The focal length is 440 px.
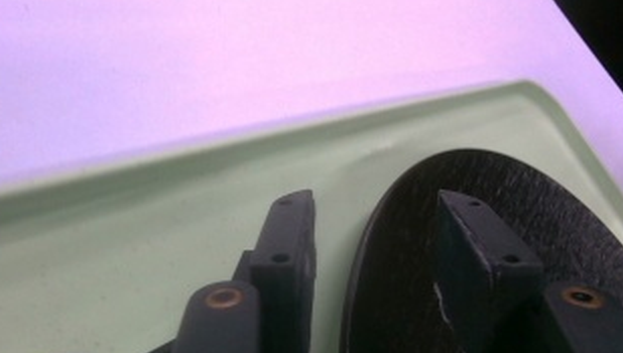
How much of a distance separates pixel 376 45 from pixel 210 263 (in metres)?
0.161

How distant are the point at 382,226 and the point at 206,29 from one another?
106 mm

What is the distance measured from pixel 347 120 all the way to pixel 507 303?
11.7 cm

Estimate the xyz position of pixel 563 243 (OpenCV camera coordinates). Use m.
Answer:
(0.121, 0.032, 0.203)

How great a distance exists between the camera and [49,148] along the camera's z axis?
0.123 m

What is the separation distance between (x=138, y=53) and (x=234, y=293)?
0.373ft

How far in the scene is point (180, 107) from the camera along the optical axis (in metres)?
0.152

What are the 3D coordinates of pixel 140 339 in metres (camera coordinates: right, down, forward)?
(-0.042, 0.040, 0.107)

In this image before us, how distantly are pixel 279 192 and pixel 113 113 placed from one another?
57 millimetres

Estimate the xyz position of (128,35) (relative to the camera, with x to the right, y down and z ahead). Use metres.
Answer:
(-0.063, -0.049, 0.156)

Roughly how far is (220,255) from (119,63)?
0.073 m

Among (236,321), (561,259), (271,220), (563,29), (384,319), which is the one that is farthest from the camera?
(563,29)

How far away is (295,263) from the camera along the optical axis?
76 millimetres

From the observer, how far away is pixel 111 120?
0.137m

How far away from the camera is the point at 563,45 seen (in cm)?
42.4

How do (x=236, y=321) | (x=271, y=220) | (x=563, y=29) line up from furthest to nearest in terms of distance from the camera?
(x=563, y=29)
(x=271, y=220)
(x=236, y=321)

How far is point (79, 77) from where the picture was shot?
138 mm

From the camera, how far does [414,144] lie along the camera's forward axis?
20.6 cm

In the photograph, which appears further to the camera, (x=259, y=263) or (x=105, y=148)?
(x=105, y=148)

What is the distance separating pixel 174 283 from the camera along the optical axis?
4.64 inches

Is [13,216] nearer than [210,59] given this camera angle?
Yes

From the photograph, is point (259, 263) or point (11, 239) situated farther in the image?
point (11, 239)

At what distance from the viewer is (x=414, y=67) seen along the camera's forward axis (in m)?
0.249
